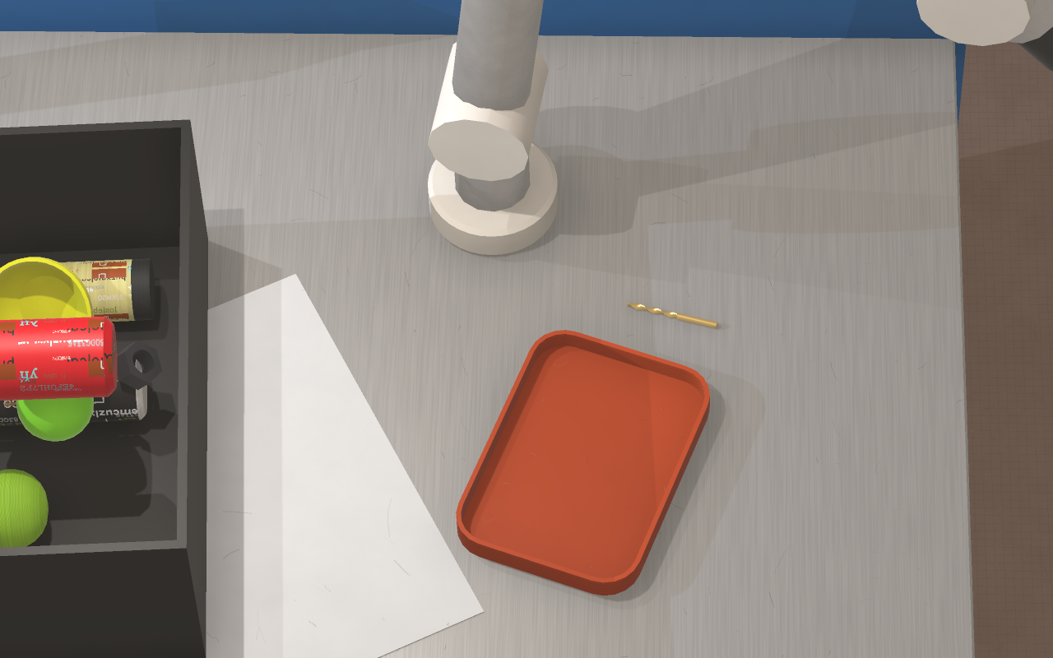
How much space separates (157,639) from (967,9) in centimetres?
80.3

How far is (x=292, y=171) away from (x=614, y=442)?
0.385 m

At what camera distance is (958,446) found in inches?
137.59

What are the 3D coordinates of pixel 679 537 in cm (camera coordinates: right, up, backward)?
(12.2, -16.6, -345.4)

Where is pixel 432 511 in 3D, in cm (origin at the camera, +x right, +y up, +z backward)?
(-7.5, -14.6, -347.3)

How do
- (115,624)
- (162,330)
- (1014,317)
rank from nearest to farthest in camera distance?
(115,624), (162,330), (1014,317)

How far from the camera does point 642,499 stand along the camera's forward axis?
3.471 meters

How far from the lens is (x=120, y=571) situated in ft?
10.779

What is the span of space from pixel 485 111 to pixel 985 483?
0.922 metres

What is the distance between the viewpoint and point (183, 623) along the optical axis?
11.005 ft

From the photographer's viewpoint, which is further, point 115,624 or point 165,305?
point 165,305

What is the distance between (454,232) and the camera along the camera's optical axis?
11.794 feet

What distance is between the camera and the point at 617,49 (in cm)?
372.4

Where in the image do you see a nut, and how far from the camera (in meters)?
(145, 360), 3.486 meters

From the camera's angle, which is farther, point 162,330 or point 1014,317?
point 1014,317

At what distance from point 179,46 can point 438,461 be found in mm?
482

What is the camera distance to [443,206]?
3.595 m

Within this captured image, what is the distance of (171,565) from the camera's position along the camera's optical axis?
3281 mm
